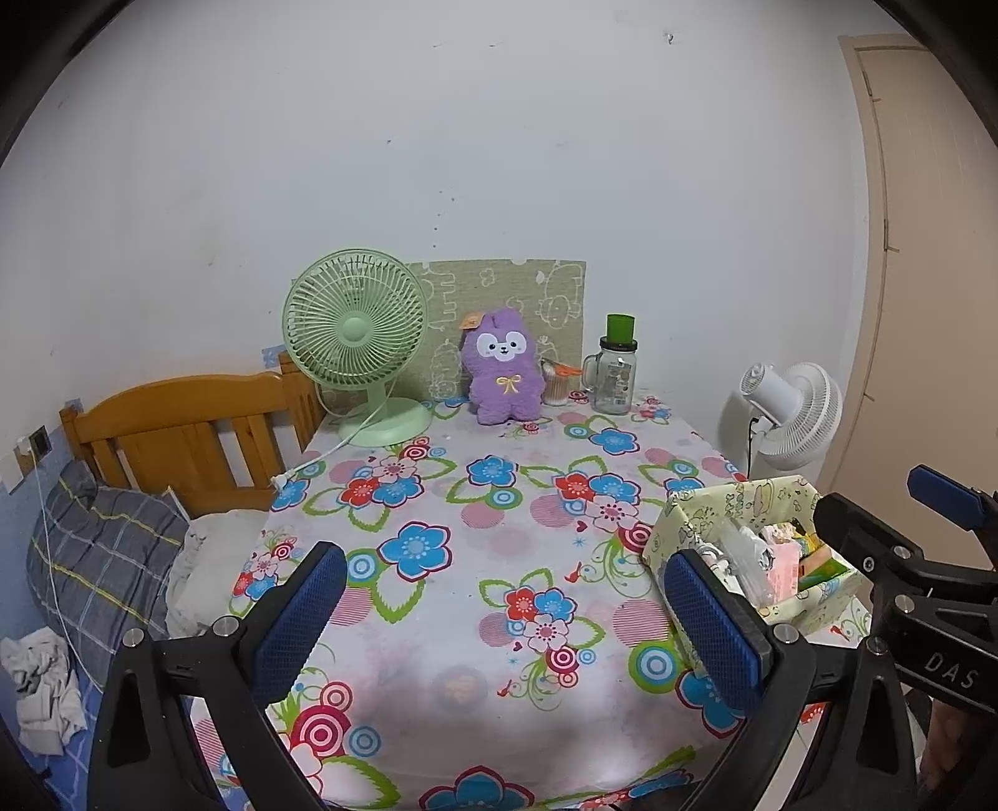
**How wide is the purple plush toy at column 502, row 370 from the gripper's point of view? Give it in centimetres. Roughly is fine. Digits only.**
13

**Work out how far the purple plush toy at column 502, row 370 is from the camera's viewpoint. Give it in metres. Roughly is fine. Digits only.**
0.68

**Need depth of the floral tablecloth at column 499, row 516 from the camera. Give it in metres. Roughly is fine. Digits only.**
0.47

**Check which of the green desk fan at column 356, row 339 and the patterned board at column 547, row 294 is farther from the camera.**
patterned board

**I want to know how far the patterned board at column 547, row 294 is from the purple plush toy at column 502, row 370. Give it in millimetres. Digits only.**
211

